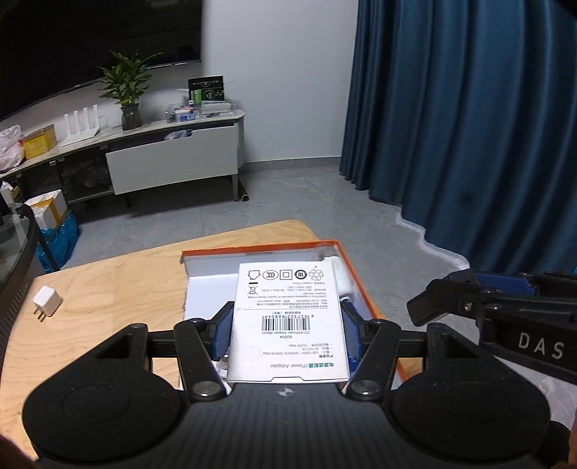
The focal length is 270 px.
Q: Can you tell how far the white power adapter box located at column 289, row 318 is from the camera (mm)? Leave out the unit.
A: 131
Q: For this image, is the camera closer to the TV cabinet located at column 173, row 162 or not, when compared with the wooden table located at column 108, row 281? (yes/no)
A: No
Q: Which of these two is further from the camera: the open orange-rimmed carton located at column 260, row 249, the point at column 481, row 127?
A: point at column 481, row 127
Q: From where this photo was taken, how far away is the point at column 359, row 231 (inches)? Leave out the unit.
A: 48.1
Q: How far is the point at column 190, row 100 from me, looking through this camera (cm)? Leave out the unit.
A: 122.9
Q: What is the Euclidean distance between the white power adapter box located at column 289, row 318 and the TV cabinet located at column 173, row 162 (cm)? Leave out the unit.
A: 113.2
